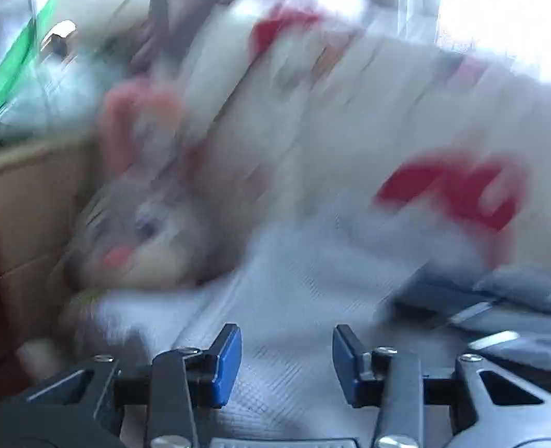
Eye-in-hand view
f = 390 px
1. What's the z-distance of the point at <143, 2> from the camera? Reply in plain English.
Along the camera's viewing axis, the point at <143, 2> is 81.3 cm out.
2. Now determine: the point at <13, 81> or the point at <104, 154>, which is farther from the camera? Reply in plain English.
Of the point at <13, 81> and the point at <104, 154>, the one sitting further away is the point at <104, 154>.
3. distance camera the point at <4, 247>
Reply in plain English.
The distance from the camera to the point at <4, 247> comes out to 45.2 cm.
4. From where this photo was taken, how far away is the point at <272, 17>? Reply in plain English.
The distance between the lens and the point at <272, 17> is 58.5 cm.
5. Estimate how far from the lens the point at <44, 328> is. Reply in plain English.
In camera coordinates, the point at <44, 328> has a depth of 53.0 cm.
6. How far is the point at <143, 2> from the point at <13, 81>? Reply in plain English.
A string stretched from the point at <143, 2> to the point at <13, 81> would measure 55.9 cm.
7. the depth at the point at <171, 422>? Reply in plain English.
From the viewpoint of this photo, the point at <171, 422> is 6.6 cm away.
